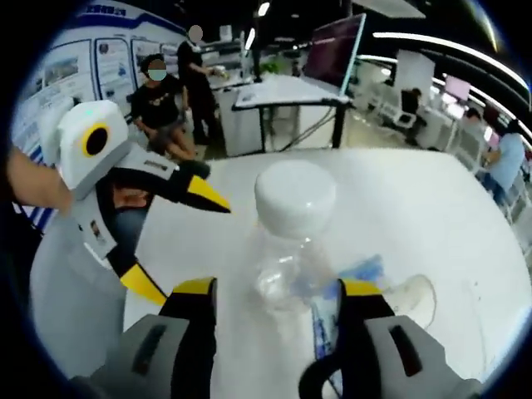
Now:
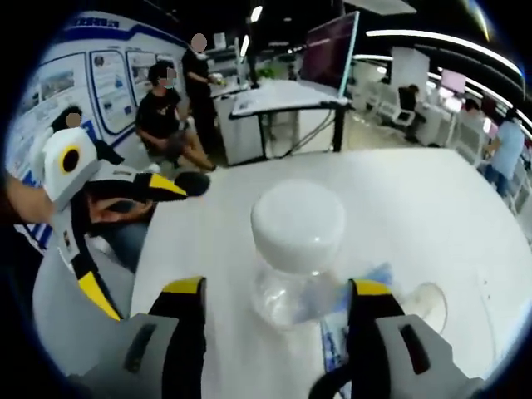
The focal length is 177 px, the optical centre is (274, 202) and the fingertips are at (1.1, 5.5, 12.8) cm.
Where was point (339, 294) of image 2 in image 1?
[330, 284]
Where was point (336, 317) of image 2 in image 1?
[327, 304]
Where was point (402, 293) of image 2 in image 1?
[392, 284]
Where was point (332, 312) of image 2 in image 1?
[323, 299]
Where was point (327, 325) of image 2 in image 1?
[318, 312]
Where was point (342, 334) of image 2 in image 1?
[333, 321]
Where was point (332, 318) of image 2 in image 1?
[324, 306]
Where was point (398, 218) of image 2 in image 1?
[392, 214]
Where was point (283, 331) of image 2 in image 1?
[277, 313]
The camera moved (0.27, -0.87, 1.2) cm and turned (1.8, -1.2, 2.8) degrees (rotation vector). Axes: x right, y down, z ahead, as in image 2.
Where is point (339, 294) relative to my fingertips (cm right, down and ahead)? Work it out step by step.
Same point in image 1: (330, 284)
Lens distortion: too large to triangulate
Estimated depth ~ 18.0 cm
Right of the camera ~ 7.7 cm
Down from the camera ~ 10.9 cm
Offset = (right, down, depth) - fingertips = (7.7, 10.9, 18.0) - (1.1, 5.5, 12.8) = (6.6, 5.4, 5.2) cm
Between the fingers? no
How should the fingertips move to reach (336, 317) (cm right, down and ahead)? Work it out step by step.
Same point in image 1: (327, 304)
Lens distortion: too large to triangulate
Estimated depth ~ 16.0 cm
Right of the camera ~ 6.9 cm
Down from the camera ~ 12.9 cm
Offset = (right, down, depth) - fingertips = (6.9, 12.9, 16.0) - (1.1, 5.5, 12.8) = (5.8, 7.4, 3.2) cm
Between the fingers? no
